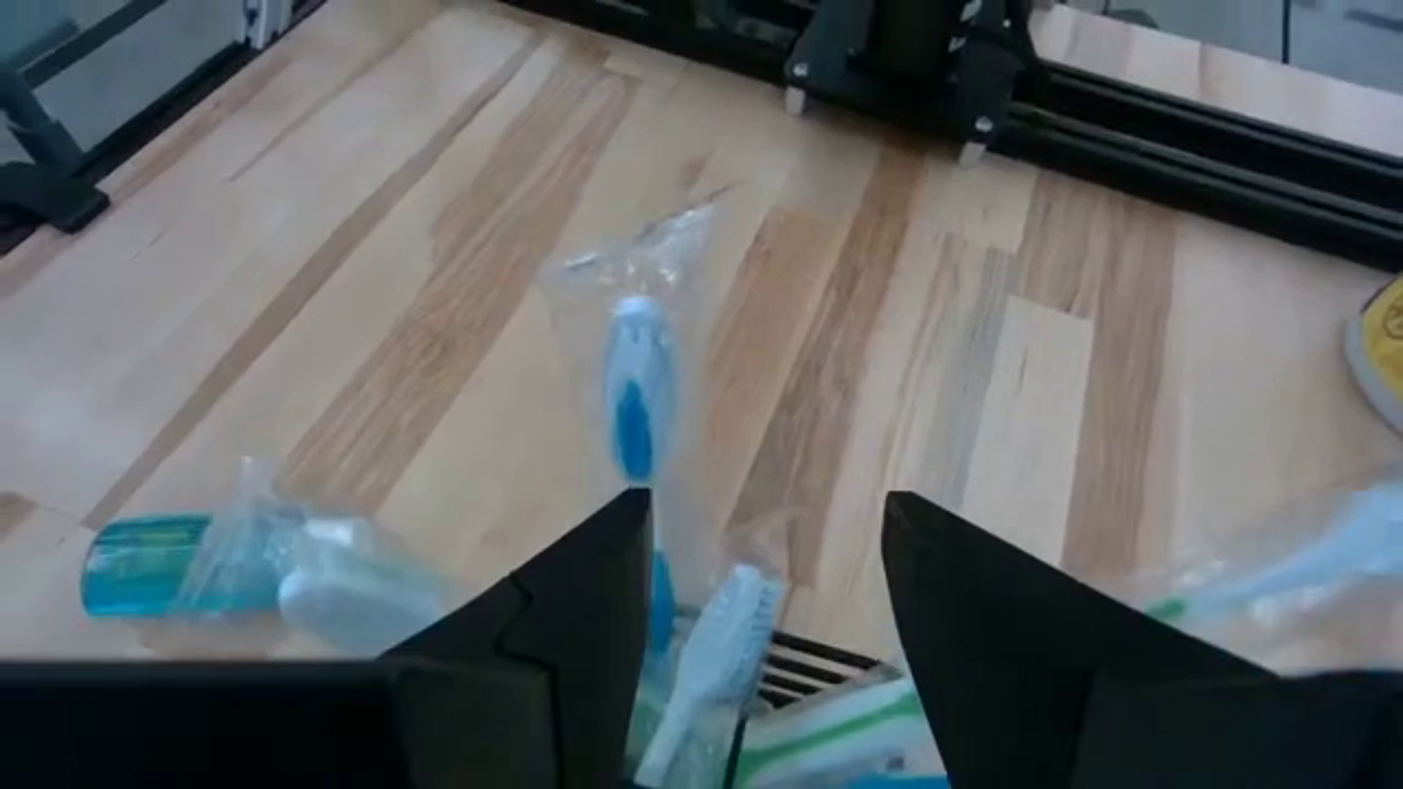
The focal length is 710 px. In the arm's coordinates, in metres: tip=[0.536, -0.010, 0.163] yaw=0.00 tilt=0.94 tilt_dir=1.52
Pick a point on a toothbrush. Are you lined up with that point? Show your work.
Toothbrush: pixel (728, 643)
Where the gripper would land if it went straight down: (731, 617)
Gap right in the picture ≈ -0.001 m
Gap up in the picture ≈ -0.005 m
Picture right, in the arm's axes = (cos(yaw), sin(yaw)) = (cos(0.00), sin(0.00)) = (1.000, 0.000)
Picture up, in the arm's axes = (-sin(yaw), cos(yaw)) = (0.000, 1.000)
Move = gap right × picture right + gap up × picture up = -0.001 × (1.000, 0.000) + (-0.005) × (0.000, 1.000) = (-0.001, -0.005) m
Goal = tip + move = (0.536, -0.010) + (-0.001, -0.005) = (0.535, -0.015) m
Length of the move = √((-0.001)² + (-0.005)²) = 0.005 m
Lined up (within 0.02 m)? 0.005 < 0.02, so yes
